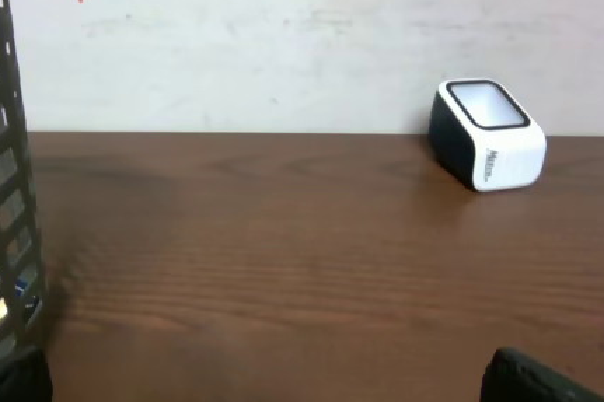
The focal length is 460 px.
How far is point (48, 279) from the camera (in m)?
0.357
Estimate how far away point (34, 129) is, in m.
0.605
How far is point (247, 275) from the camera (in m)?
0.365
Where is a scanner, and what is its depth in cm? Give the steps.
Pixel: (488, 133)
Endpoints: (428, 135), (544, 135)
Apparent size = 544 - 428 = 116 px
Physical size ≈ 11.9 cm
Distance from the camera = focal length * physical size / apparent size = 460 * 11.9 / 116 = 47.2 cm
